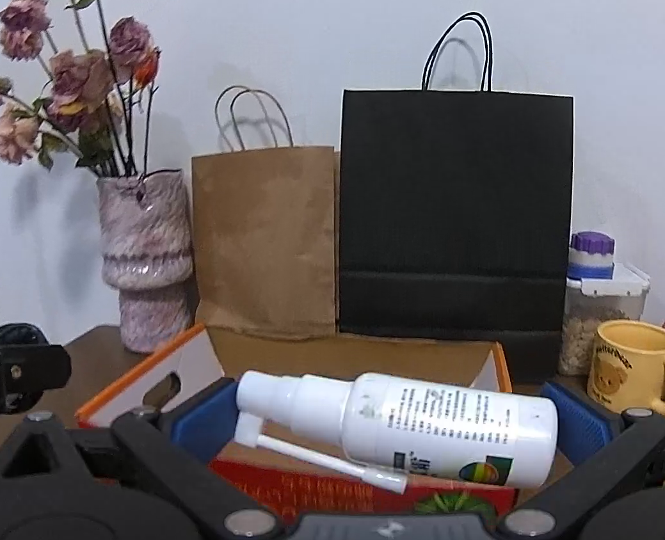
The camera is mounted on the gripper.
Is the camera more than 100 centimetres away from point [64, 272]? Return a boolean.
false

Depth reading at point [191, 294]? Measure in centimeters. No need to be exact. Say it as you would aloud.
sixty-seven centimetres

Which of these two is further from the camera: point [523, 434], point [499, 43]?
point [499, 43]

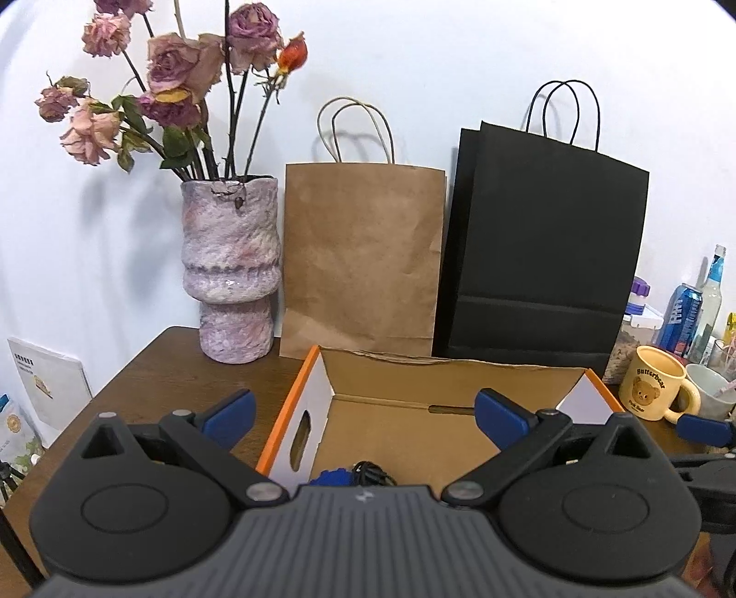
Is the camera more than 30 centimetres away from point [301, 298]? Return a boolean.
true

Depth reading at point [415, 69]? Measure in centimeters. No need to be exact. Say it as you would aloud.
thirty-eight centimetres

Which of these two is further from the camera: point [330, 463], point [133, 83]?
point [133, 83]

